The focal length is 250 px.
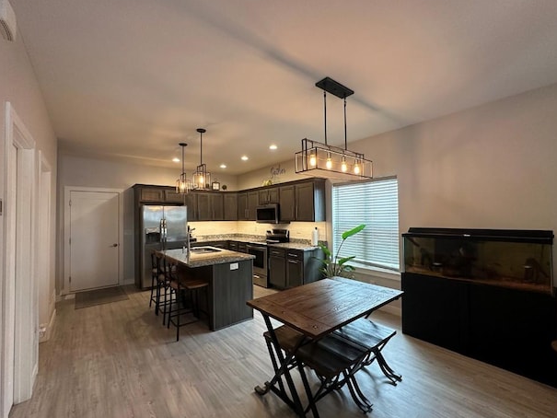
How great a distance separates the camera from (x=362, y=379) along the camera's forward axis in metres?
2.41

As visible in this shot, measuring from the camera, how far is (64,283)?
497 centimetres

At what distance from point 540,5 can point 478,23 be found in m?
0.32

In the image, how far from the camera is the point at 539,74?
2.43m

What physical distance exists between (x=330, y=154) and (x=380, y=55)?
869 mm

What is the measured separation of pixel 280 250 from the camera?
17.0 feet

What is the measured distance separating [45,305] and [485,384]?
16.6 feet

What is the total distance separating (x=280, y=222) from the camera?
573 cm

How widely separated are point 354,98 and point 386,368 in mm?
2848

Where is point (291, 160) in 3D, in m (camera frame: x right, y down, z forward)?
(0.30, -1.12, 5.81)

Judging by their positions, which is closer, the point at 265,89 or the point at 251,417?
the point at 251,417

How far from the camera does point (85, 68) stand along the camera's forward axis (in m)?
2.23

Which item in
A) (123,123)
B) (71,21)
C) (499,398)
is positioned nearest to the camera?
(71,21)

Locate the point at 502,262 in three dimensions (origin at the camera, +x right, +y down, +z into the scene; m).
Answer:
(2.39, 0.58, 2.70)

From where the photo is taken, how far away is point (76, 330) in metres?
3.38

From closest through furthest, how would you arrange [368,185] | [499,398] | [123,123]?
[499,398]
[123,123]
[368,185]

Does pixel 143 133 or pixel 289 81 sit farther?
pixel 143 133

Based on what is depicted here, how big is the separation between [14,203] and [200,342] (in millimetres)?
2356

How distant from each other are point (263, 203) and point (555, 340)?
500cm

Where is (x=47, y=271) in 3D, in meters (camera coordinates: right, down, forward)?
(-3.15, 0.85, 3.34)

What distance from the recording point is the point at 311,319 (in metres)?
1.81

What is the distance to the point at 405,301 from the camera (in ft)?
10.7
